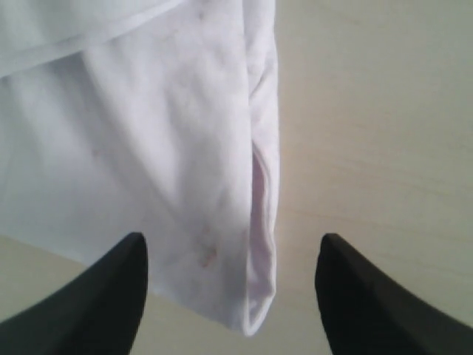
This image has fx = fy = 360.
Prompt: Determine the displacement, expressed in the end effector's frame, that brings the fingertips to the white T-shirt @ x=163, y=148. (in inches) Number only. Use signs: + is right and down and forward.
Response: -1, -1, 2

